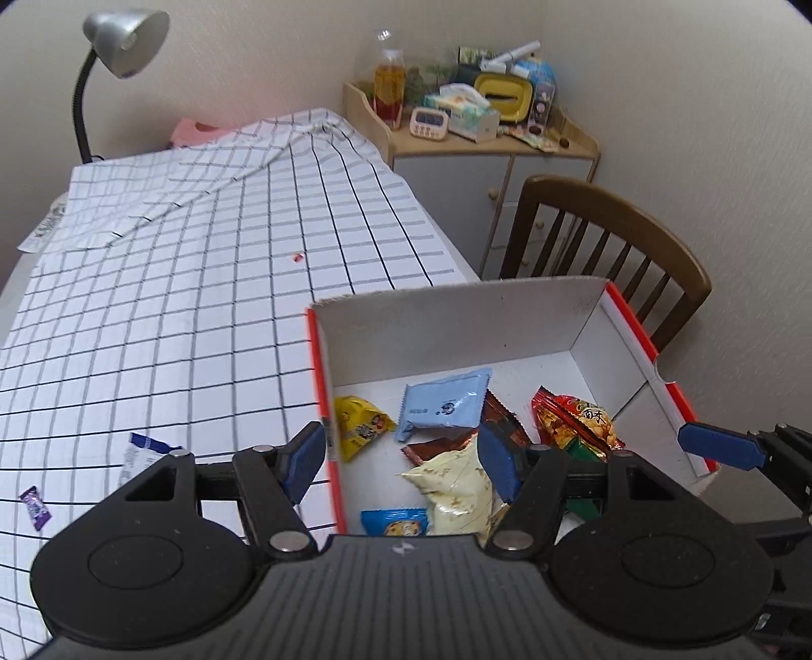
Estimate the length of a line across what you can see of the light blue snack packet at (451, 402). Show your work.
Real span ≈ 7.4 cm
Edge pixels: (400, 413), (484, 396)
Apparent span = sqrt((484 - 400)^2 + (413 - 396)^2) = 86 px
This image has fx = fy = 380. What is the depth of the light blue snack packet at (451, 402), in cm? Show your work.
Depth = focal length * real span / apparent span = 380 * 7.4 / 86 = 32.7 cm
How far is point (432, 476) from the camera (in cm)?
22.9
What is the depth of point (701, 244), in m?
0.649
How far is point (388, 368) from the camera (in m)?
0.355
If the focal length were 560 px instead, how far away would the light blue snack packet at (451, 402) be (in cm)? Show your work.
Depth = focal length * real span / apparent span = 560 * 7.4 / 86 = 48.2 cm
